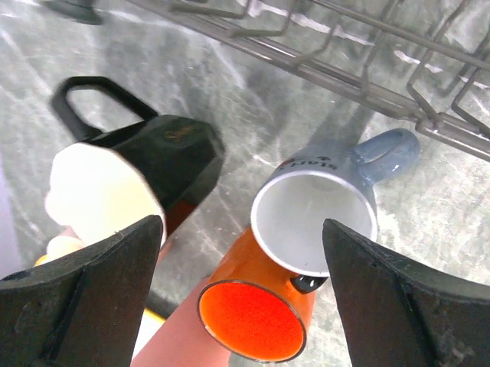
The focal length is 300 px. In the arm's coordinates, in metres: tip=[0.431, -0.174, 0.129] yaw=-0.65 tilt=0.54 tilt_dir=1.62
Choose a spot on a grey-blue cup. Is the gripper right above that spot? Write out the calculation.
Grey-blue cup: at (302, 206)
Where the gripper would land: (262, 200)
Offset right in the picture ≈ 0.012 m
Offset up in the picture ≈ -0.032 m
Picture right, in the arm's axes = (cos(yaw), sin(yaw)) = (cos(-0.65), sin(-0.65)) = (0.796, -0.605)
Picture up, in the arm's axes = (-sin(yaw), cos(yaw)) = (0.605, 0.796)
Move = offset right × picture right + offset up × picture up = 0.012 × (0.796, -0.605) + (-0.032) × (0.605, 0.796) = (-0.010, -0.033) m
Target = tip + move = (0.431, -0.174) + (-0.010, -0.033) = (0.421, -0.207) m
Length of the move = √((-0.010)² + (-0.033)²) = 0.034 m
Lined up (within 0.02 m)? 0.034 ≥ 0.02, so no
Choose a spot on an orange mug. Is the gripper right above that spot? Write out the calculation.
Orange mug: at (256, 303)
Where the gripper would land: (262, 200)
Offset right in the picture ≈ -0.022 m
Offset up in the picture ≈ -0.144 m
Picture right, in the arm's axes = (cos(yaw), sin(yaw)) = (cos(-0.65), sin(-0.65)) = (0.796, -0.605)
Picture up, in the arm's axes = (-sin(yaw), cos(yaw)) = (0.605, 0.796)
Move = offset right × picture right + offset up × picture up = -0.022 × (0.796, -0.605) + (-0.144) × (0.605, 0.796) = (-0.105, -0.101) m
Target = tip + move = (0.431, -0.174) + (-0.105, -0.101) = (0.326, -0.275) m
Length of the move = √((-0.105)² + (-0.101)²) = 0.146 m
Lined up (within 0.02 m)? 0.146 ≥ 0.02, so no
